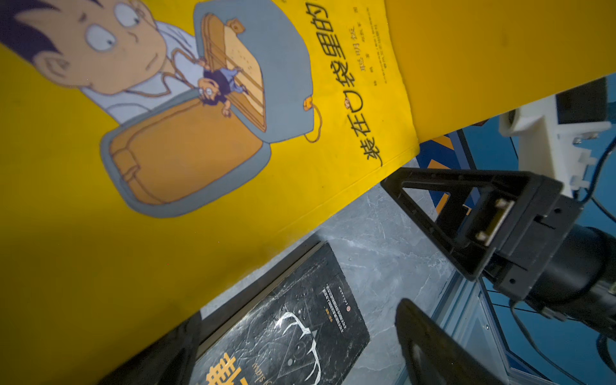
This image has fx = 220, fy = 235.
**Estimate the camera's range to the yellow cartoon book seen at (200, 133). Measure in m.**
about 0.085 m

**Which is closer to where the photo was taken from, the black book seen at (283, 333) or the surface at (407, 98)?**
the surface at (407, 98)

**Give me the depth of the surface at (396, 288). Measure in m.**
about 0.368 m

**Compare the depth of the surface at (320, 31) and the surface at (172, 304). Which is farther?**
the surface at (320, 31)

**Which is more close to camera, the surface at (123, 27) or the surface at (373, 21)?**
the surface at (123, 27)

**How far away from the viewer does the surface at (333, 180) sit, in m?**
about 0.120 m

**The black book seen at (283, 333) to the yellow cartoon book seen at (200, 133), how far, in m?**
about 0.223 m

